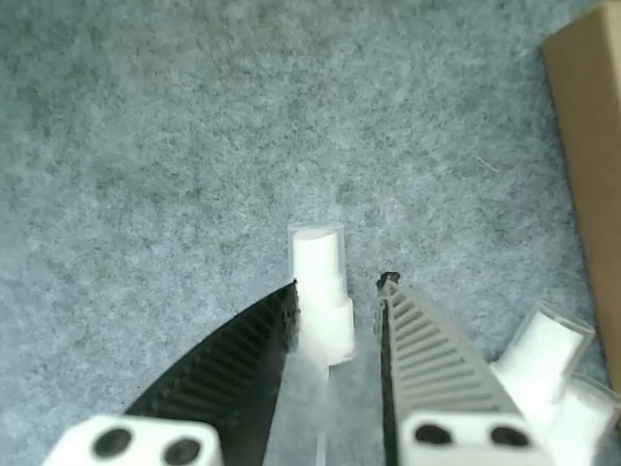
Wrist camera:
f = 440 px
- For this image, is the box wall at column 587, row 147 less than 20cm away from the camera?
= Yes
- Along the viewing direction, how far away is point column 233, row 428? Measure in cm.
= 8.2
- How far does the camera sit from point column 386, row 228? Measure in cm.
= 14.3
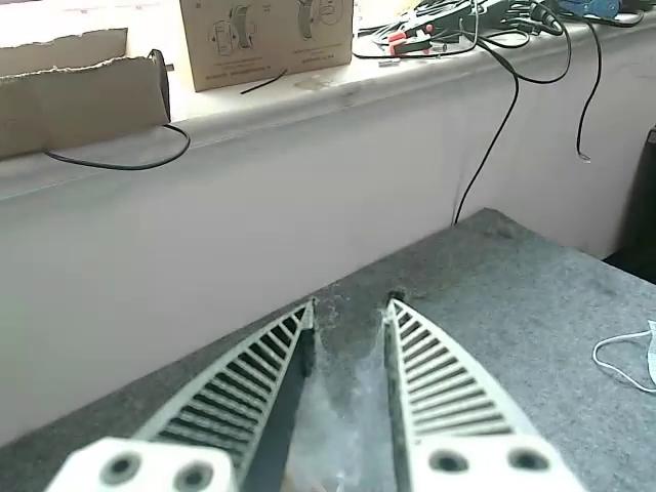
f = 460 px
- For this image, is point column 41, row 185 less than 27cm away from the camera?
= No
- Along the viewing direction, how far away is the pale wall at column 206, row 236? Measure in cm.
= 47.2
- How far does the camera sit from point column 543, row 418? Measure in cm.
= 43.0
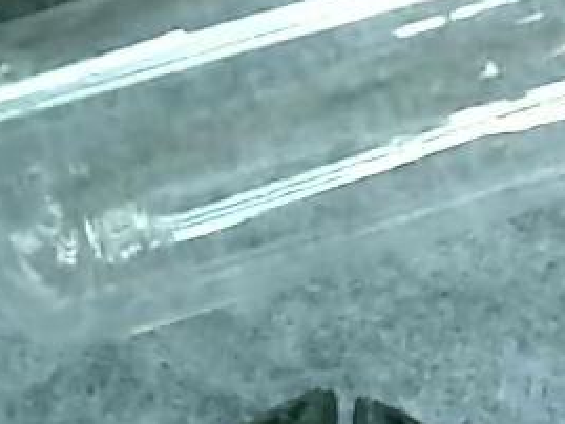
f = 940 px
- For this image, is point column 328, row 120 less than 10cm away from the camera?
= No
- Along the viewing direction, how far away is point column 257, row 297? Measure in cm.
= 14.1
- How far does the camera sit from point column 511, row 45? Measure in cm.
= 14.0
